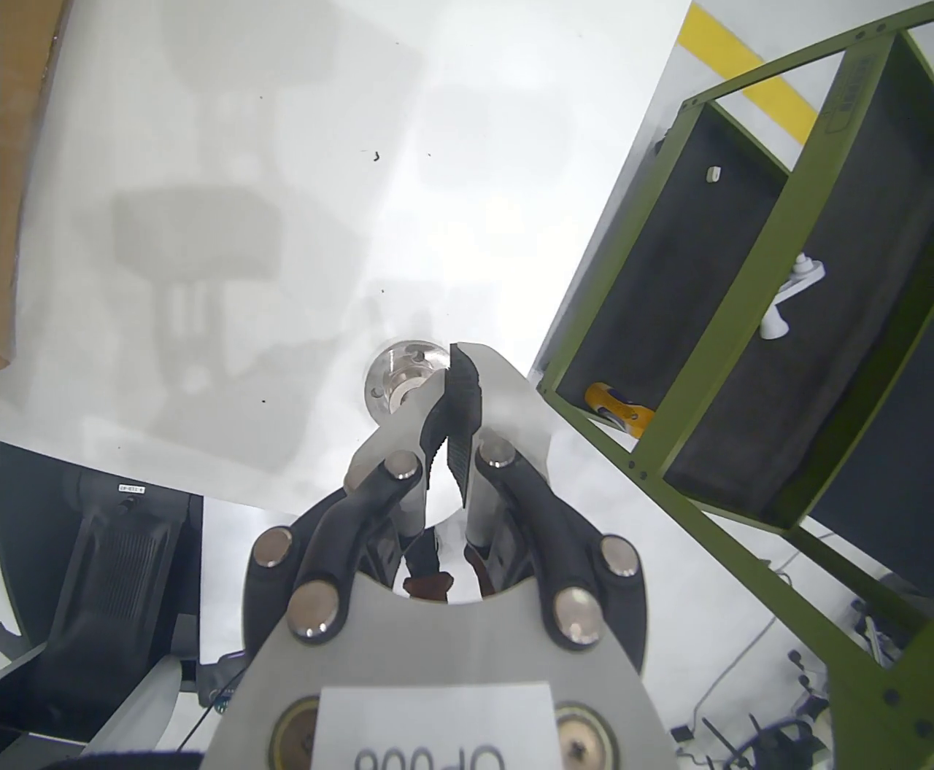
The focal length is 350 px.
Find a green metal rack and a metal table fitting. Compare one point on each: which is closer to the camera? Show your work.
Green metal rack: at (738, 313), depth ≈ 41.3 cm
Metal table fitting: at (407, 379), depth ≈ 18.0 cm
Comparison: 18.0 < 41.3
Answer: metal table fitting
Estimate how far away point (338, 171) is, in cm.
16.0
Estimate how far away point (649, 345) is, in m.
0.77
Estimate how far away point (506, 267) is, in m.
0.18
